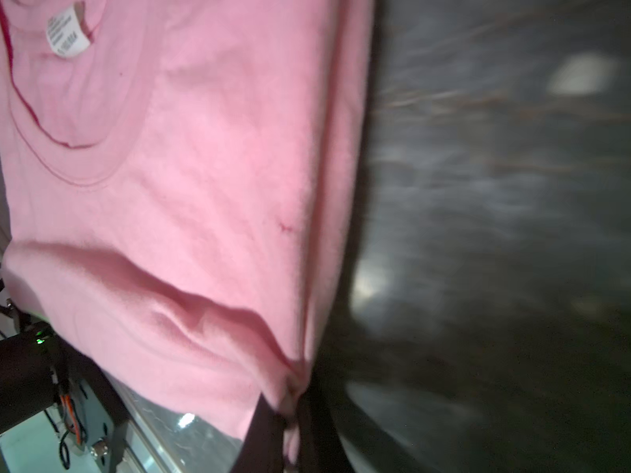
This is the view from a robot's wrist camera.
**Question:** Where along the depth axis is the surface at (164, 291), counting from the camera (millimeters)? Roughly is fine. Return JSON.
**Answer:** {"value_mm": 102}

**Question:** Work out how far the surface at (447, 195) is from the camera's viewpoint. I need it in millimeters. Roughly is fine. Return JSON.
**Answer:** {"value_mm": 67}

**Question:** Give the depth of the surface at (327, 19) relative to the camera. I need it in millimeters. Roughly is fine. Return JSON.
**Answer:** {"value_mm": 62}

